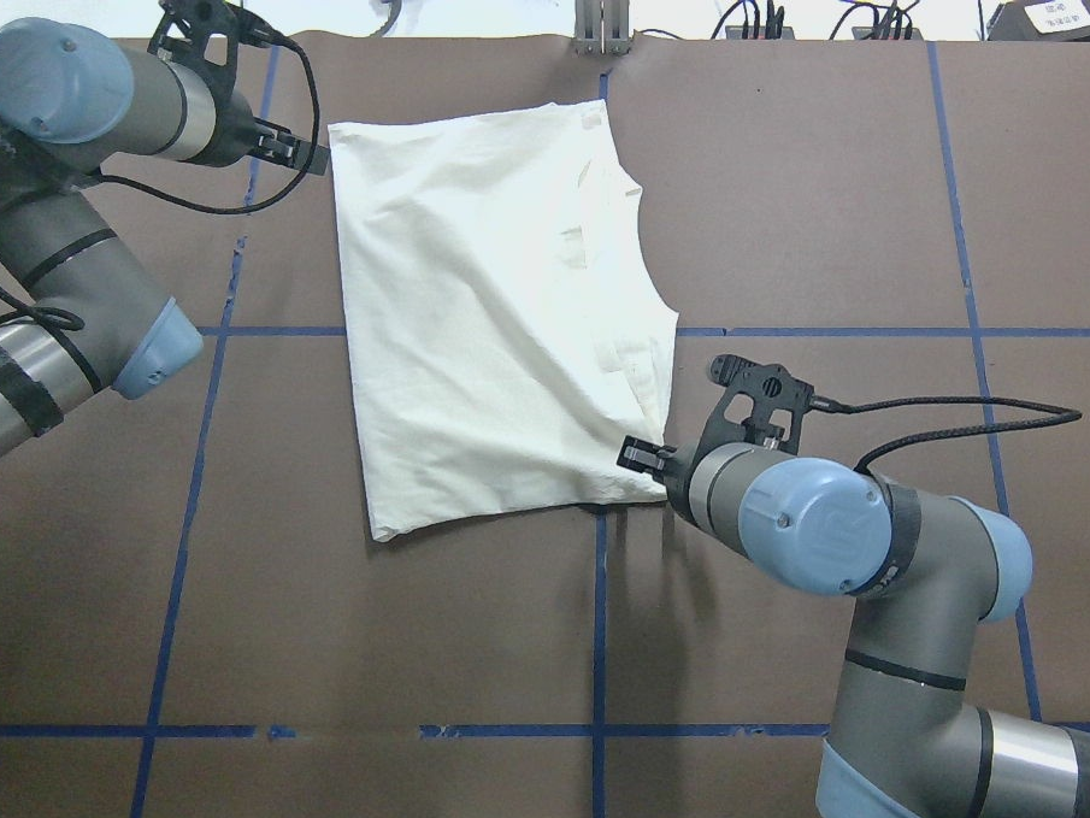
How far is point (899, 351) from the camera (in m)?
0.893
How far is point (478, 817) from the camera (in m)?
0.731
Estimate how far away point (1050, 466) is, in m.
0.853
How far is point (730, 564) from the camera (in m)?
0.813
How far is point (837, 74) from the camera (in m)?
1.027
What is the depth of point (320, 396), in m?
0.866
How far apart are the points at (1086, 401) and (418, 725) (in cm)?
74.1
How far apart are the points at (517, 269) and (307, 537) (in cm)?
35.1
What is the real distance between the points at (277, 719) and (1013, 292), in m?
0.863
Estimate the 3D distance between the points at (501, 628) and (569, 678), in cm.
7.9
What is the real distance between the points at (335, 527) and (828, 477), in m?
0.531
